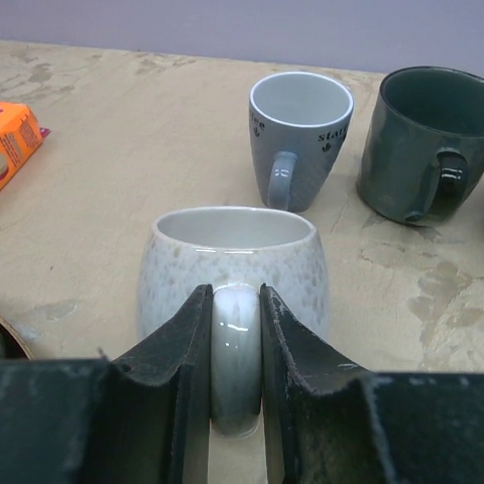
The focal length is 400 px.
fingertips → the white mug at (239, 252):
0.017 m
lateral correction for the grey cup at (299, 110):
right
the dark mug at (444, 121) L-R distance from jaws:
right: 0.158 m
camera-to-dark mug at (444, 121) distance:
0.303 m
